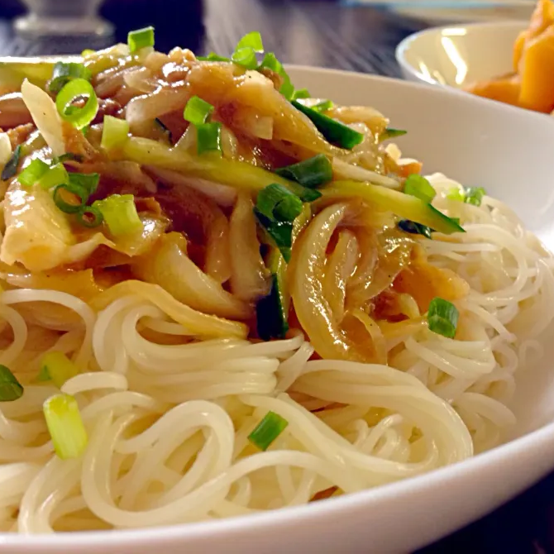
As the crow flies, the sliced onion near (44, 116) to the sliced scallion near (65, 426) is 70 millimetres.
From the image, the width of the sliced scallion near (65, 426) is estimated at 7 millimetres.
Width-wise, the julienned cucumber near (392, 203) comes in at 5 millimetres.
